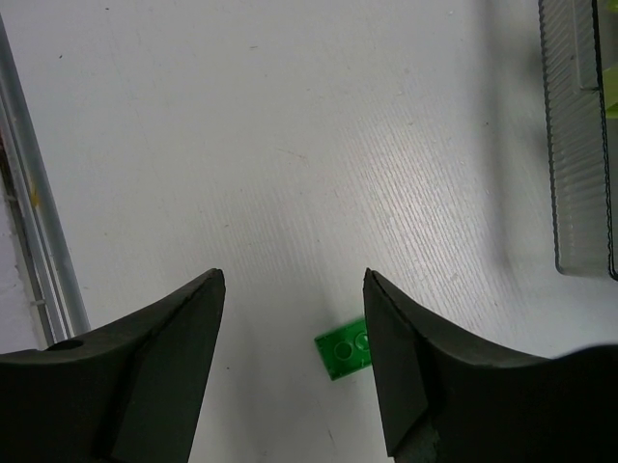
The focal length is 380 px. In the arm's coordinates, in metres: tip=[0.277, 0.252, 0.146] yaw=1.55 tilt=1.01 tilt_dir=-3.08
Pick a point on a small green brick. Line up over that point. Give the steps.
Small green brick: at (342, 346)
Where the gripper would land: (321, 280)
Error right in the image: about 0.015 m
Error up in the image: about -0.047 m
Image right, in the arm's axes = (cos(yaw), sin(yaw)) = (cos(1.55), sin(1.55)) = (0.021, 1.000)
Image up, in the arm's axes = (-sin(yaw), cos(yaw)) = (-1.000, 0.021)
Move = error right * image right + error up * image up = 0.015 * (0.021, 1.000) + (-0.047) * (-1.000, 0.021) = (0.047, 0.014) m
New position = tip + move = (0.277, 0.252) + (0.047, 0.014) = (0.324, 0.266) m
Length of the move = sqrt(0.047^2 + 0.014^2) = 0.049 m
Already lined up (within 0.02 m)? 0.049 >= 0.02, so no
